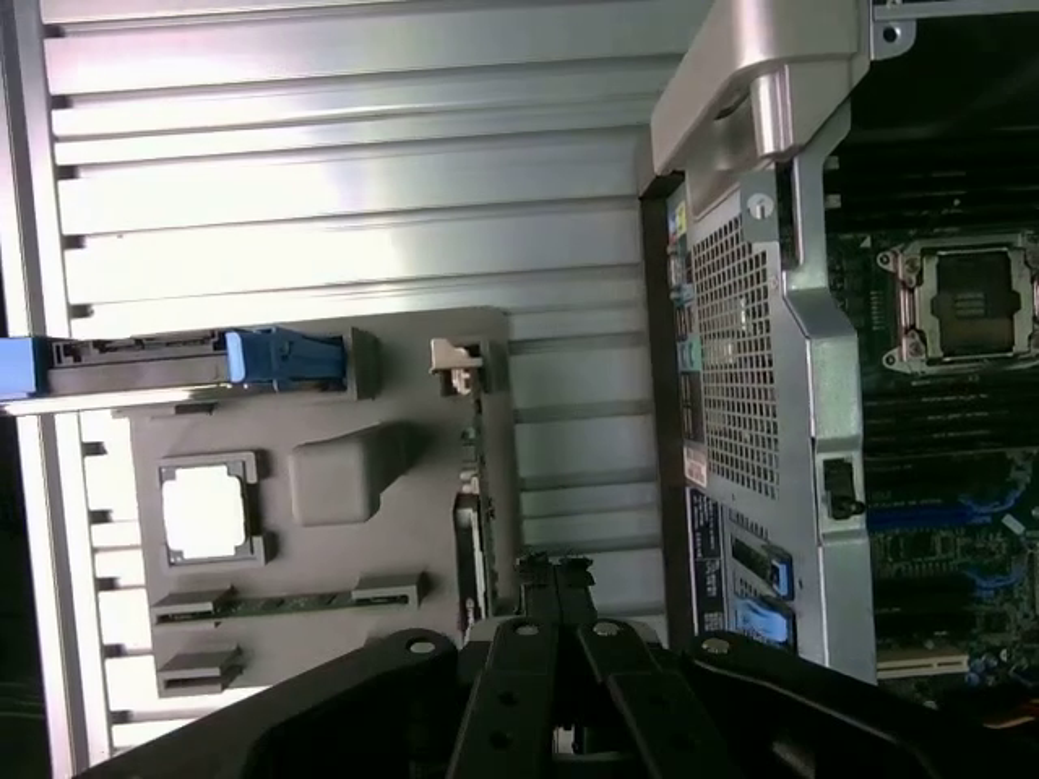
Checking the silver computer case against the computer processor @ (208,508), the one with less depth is the silver computer case.
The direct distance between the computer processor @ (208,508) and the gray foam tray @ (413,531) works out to 11.2 cm.
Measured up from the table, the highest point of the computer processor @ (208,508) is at 2.1 cm.
